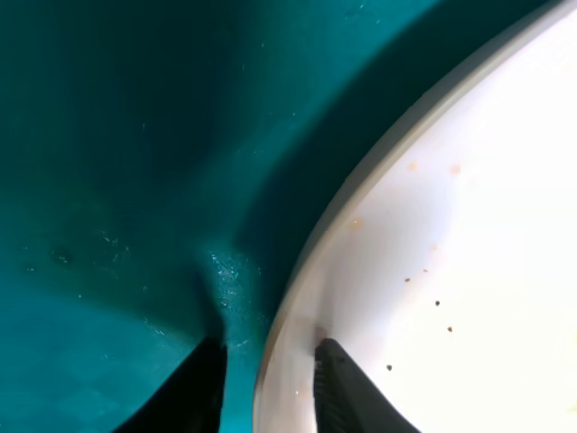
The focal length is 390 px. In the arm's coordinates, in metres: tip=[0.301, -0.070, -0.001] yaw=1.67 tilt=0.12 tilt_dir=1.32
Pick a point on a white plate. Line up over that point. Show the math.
White plate: pixel (488, 217)
Where the gripper would land: (266, 355)
Gap right in the image ≈ 0.049 m
Gap up in the image ≈ 0.035 m
Image right, in the arm's axes = (cos(yaw), sin(yaw)) = (cos(1.67), sin(1.67)) = (-0.099, 0.995)
Image up, in the arm's axes = (-sin(yaw), cos(yaw)) = (-0.995, -0.099)
Move = gap right × image right + gap up × image up = 0.049 × (-0.099, 0.995) + 0.035 × (-0.995, -0.099) = (-0.040, 0.045) m
Goal = tip + move = (0.301, -0.070) + (-0.040, 0.045) = (0.261, -0.025) m
Distance to move = √((-0.040)² + 0.045²) = 0.060 m
Lined up before moving (within 0.02 m)? 0.060 ≥ 0.02, so no
